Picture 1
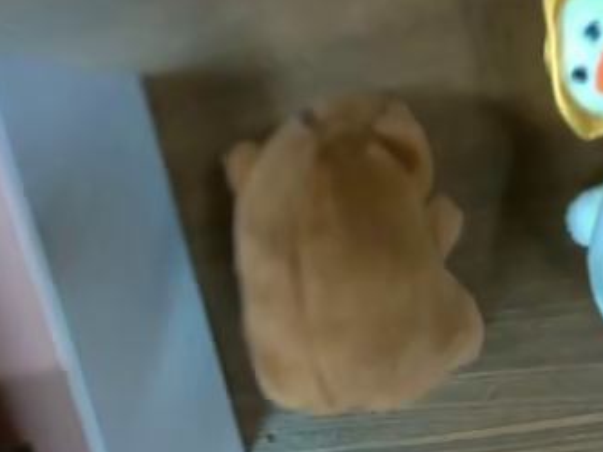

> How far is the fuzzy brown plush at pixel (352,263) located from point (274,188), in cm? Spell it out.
three centimetres
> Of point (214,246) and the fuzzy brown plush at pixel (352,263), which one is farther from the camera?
point (214,246)
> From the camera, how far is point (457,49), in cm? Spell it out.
twenty-three centimetres
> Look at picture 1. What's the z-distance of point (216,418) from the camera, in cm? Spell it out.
twenty-seven centimetres
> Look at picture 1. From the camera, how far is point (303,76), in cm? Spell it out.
twenty-five centimetres
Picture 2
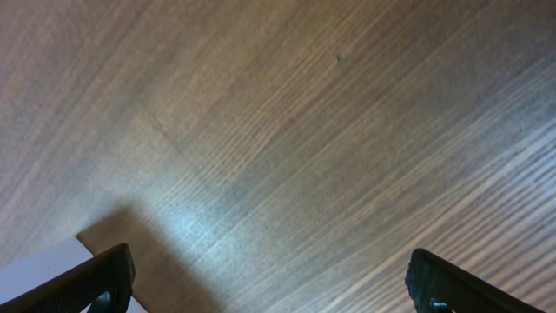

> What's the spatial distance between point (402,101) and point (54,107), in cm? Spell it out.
thirty centimetres
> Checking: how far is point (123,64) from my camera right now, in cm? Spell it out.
twenty-three centimetres
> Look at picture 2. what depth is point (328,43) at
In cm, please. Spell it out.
twenty centimetres
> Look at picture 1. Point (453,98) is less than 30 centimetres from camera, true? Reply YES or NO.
YES
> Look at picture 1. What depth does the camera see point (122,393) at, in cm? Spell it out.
twenty-one centimetres
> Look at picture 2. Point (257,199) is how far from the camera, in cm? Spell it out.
twenty-two centimetres
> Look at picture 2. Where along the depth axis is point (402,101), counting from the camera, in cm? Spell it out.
nineteen centimetres
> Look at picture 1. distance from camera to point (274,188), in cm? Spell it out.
eighteen centimetres
